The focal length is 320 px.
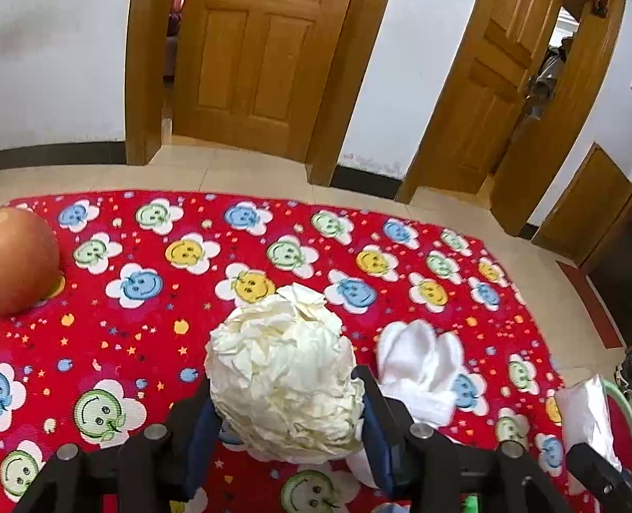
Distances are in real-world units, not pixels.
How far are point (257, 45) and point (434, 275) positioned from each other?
57.11 inches

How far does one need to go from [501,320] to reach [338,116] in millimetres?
1214

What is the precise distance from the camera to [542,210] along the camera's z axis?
1.691 meters

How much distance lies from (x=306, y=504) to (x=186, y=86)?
1.743 meters

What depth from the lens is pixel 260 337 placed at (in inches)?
3.39

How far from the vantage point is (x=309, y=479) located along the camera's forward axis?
12.1 centimetres

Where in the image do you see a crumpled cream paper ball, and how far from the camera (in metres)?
(281,377), 0.083 metres

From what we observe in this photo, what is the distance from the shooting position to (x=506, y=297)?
0.279 metres

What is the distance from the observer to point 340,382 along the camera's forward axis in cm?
9.0

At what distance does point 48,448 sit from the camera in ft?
0.287

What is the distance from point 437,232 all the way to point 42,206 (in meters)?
0.396

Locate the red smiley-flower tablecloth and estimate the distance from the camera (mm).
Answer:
(103,311), 155 mm

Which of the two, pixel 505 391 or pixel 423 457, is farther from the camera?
pixel 505 391

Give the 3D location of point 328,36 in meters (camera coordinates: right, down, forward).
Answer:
(0.073, -0.994, 1.162)

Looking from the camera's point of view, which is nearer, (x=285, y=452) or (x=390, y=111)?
(x=285, y=452)

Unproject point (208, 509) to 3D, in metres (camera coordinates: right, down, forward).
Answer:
(-0.045, 0.109, 0.098)

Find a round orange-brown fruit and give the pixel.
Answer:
(8, 260)

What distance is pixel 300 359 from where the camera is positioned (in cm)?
8.6

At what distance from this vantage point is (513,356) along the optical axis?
21.8 centimetres
